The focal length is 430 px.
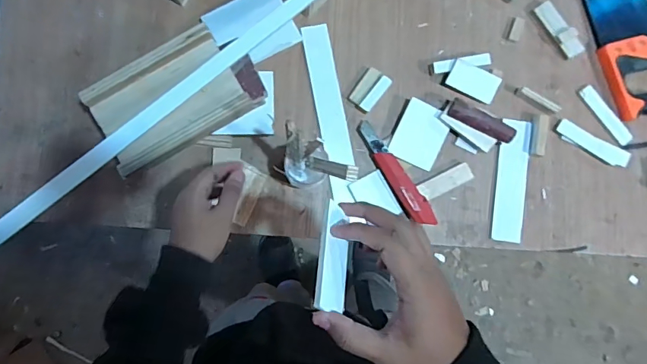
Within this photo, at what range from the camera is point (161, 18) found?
690mm

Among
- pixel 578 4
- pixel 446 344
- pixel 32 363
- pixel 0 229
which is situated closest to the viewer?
pixel 446 344

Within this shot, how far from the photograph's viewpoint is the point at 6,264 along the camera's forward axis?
1333 mm

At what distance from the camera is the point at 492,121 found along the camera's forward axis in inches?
26.33

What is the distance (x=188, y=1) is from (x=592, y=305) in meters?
1.50

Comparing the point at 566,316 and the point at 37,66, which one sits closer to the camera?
the point at 37,66

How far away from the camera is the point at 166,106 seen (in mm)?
559

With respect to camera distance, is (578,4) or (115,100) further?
(578,4)

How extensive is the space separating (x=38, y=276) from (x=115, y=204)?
984mm

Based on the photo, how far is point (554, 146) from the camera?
71.1 cm

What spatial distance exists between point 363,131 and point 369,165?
0.06 meters

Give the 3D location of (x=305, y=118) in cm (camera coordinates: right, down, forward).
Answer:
(-3.2, -10.2, 68.3)

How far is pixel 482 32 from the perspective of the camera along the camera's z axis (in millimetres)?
719

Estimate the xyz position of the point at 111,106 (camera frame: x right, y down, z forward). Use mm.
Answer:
(-296, -105, 563)

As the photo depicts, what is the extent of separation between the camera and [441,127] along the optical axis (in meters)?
0.69

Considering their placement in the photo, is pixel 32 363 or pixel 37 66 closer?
pixel 37 66

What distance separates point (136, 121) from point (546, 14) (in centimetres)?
64.2

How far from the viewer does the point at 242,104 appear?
576 mm

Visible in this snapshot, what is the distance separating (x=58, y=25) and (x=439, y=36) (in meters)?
0.62

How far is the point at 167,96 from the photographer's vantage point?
0.56 m

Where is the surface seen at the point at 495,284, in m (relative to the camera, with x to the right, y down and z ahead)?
(0.533, 0.320, 1.463)

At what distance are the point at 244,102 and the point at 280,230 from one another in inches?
8.32

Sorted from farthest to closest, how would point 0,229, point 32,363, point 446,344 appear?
point 32,363, point 0,229, point 446,344
